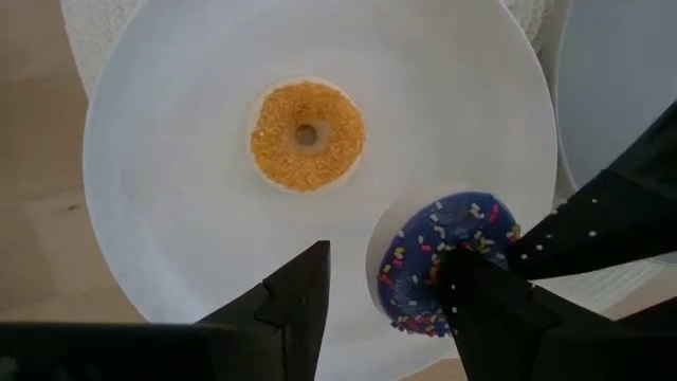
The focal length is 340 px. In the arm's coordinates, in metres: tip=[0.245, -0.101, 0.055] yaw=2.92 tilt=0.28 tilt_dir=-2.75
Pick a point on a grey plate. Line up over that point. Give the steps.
Grey plate: at (625, 86)
Spot straight below the gripper: (373, 253)
Offset right in the picture ~ 0.153 m
Offset up in the picture ~ 0.061 m
Picture right, in the arm's axes = (cos(yaw), sin(yaw)) = (cos(2.92), sin(2.92)) = (-0.976, 0.220)
Picture up, in the arm's axes = (-sin(yaw), cos(yaw)) = (-0.220, -0.976)
Move = offset right * picture right + offset up * picture up = 0.153 * (-0.976, 0.220) + 0.061 * (-0.220, -0.976) = (-0.163, -0.026) m
Target = tip + move = (0.245, -0.101) + (-0.163, -0.026) = (0.082, -0.127) m
Distance to move = sqrt((-0.163)**2 + (-0.026)**2) = 0.165 m
Lined up already (within 0.02 m)? 0.165 >= 0.02, so no
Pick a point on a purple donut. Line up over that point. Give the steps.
Purple donut: at (460, 229)
Spot straight below the gripper: (373, 253)
Offset right in the picture ~ 0.019 m
Offset up in the picture ~ 0.012 m
Picture right, in the arm's axes = (cos(yaw), sin(yaw)) = (cos(2.92), sin(2.92)) = (-0.976, 0.220)
Picture up, in the arm's axes = (-sin(yaw), cos(yaw)) = (-0.220, -0.976)
Move = offset right * picture right + offset up * picture up = 0.019 * (-0.976, 0.220) + 0.012 * (-0.220, -0.976) = (-0.021, -0.008) m
Target = tip + move = (0.245, -0.101) + (-0.021, -0.008) = (0.224, -0.109) m
Distance to move = sqrt((-0.021)**2 + (-0.008)**2) = 0.022 m
Lined up already (within 0.02 m)? 0.022 >= 0.02, so no
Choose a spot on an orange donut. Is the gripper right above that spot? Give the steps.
Orange donut: at (307, 134)
Spot straight below the gripper: (373, 253)
Offset right in the picture ~ -0.016 m
Offset up in the picture ~ 0.037 m
Picture right, in the arm's axes = (cos(yaw), sin(yaw)) = (cos(2.92), sin(2.92)) = (-0.976, 0.220)
Picture up, in the arm's axes = (-sin(yaw), cos(yaw)) = (-0.220, -0.976)
Move = offset right * picture right + offset up * picture up = -0.016 * (-0.976, 0.220) + 0.037 * (-0.220, -0.976) = (0.007, -0.040) m
Target = tip + move = (0.245, -0.101) + (0.007, -0.040) = (0.252, -0.141) m
Distance to move = sqrt(0.007**2 + (-0.040)**2) = 0.041 m
Lined up (within 0.02 m)? 0.041 >= 0.02, so no
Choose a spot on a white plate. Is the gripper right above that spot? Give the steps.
White plate: at (181, 212)
Spot straight below the gripper: (373, 253)
Offset right in the picture ~ -0.069 m
Offset up in the picture ~ 0.005 m
Picture right, in the arm's axes = (cos(yaw), sin(yaw)) = (cos(2.92), sin(2.92)) = (-0.976, 0.220)
Picture up, in the arm's axes = (-sin(yaw), cos(yaw)) = (-0.220, -0.976)
Move = offset right * picture right + offset up * picture up = -0.069 * (-0.976, 0.220) + 0.005 * (-0.220, -0.976) = (0.066, -0.020) m
Target = tip + move = (0.245, -0.101) + (0.066, -0.020) = (0.311, -0.121) m
Distance to move = sqrt(0.066**2 + (-0.020)**2) = 0.069 m
Lined up (within 0.02 m)? 0.069 >= 0.02, so no
